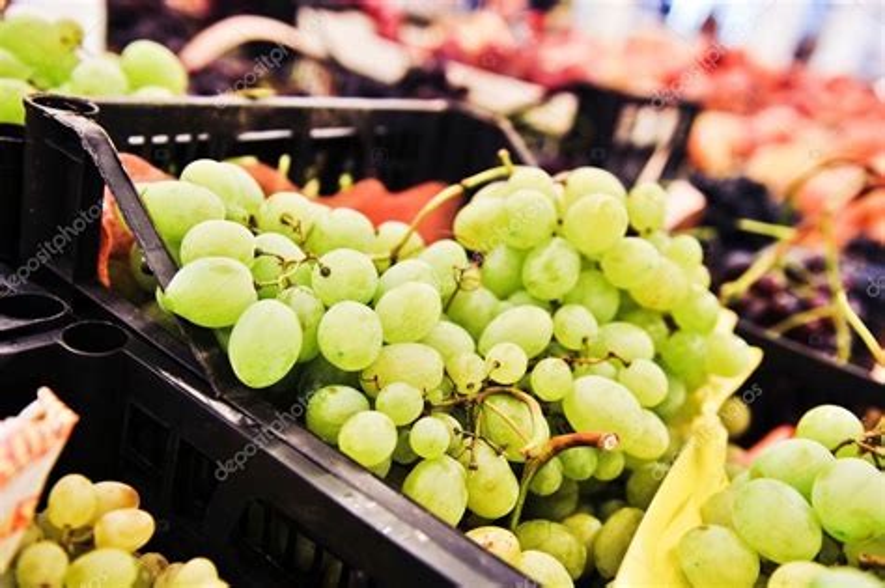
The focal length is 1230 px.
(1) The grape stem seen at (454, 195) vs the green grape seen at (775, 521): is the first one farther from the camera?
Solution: Yes
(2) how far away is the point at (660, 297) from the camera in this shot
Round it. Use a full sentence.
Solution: The point at (660, 297) sits 36 cm from the camera.
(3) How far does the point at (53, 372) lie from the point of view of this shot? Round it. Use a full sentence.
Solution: In this image, the depth of the point at (53, 372) is roughly 29 cm.
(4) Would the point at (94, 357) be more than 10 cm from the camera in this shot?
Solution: Yes
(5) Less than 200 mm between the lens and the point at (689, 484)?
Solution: No
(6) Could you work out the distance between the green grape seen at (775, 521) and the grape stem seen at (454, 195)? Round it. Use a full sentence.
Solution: The direct distance between the green grape seen at (775, 521) and the grape stem seen at (454, 195) works out to 14 cm.
